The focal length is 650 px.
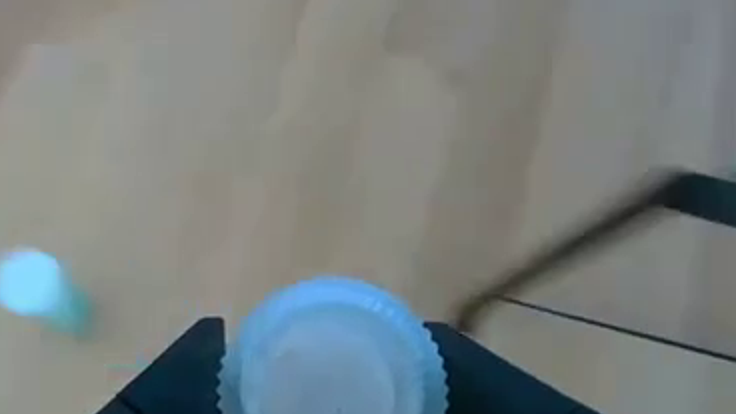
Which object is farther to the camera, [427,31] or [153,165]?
[427,31]

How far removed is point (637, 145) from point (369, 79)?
151mm

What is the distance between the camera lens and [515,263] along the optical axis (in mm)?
346

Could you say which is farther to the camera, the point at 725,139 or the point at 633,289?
the point at 725,139

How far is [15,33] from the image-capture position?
34.3cm

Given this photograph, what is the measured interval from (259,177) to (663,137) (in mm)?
224

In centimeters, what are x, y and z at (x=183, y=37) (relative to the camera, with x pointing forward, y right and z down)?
(35.9, -10.5, -9.6)

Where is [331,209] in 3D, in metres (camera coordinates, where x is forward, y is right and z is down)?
(0.339, -0.020, 0.001)

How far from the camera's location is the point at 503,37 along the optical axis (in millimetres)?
393

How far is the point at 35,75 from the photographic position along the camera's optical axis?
0.336 meters

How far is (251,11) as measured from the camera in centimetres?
37.2

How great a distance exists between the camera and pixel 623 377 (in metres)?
0.285

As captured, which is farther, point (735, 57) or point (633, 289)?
point (735, 57)

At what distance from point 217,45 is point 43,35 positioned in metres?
0.098

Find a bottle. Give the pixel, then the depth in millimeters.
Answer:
[333, 383], 93 millimeters

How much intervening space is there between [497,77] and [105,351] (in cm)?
25.8

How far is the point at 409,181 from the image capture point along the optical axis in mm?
352

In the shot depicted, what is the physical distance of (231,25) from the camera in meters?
0.367
